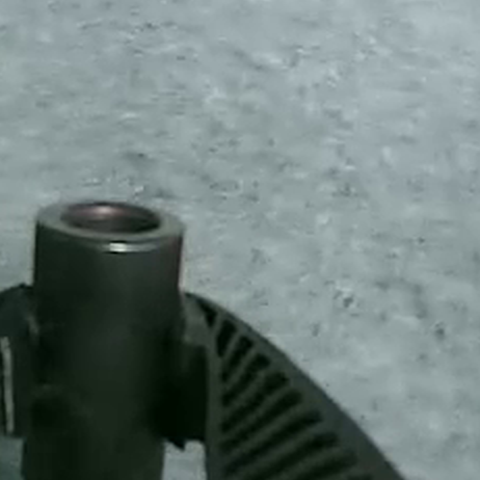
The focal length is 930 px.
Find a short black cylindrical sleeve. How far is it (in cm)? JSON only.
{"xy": [98, 356], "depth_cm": 11.4}
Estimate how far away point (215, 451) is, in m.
0.097
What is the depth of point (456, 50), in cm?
34.2
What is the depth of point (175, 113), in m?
0.312
